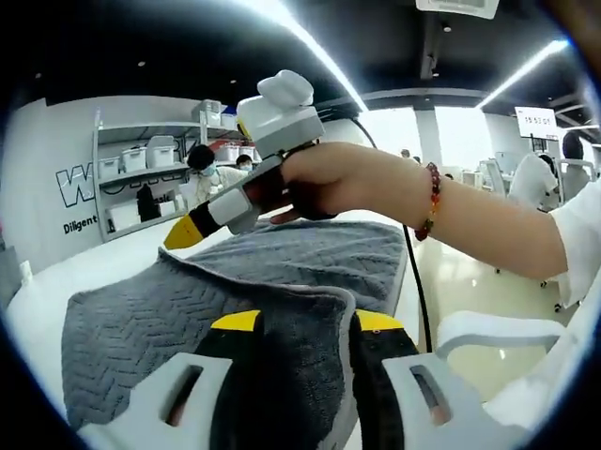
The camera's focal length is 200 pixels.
Question: Can you tell me whether point <227, 326> or point <408, 182> is closer to the camera?
Answer: point <227, 326>

Question: What depth would a depth sensor at the camera report for point <147, 310>?
Answer: 163 millimeters

Question: How far does the camera sit from point <362, 154>?
Answer: 148 millimeters

Question: how far is it point <362, 154> to point <263, 146>
Answer: 83 millimeters

Question: Camera-to-point <238, 67> range?
Answer: 2175 millimeters

Question: I want to know how far point <416, 81> is from the camera.
Answer: 2893 millimeters

Question: Give the depth of point <263, 146> relative to the camera.
Answer: 156 millimeters

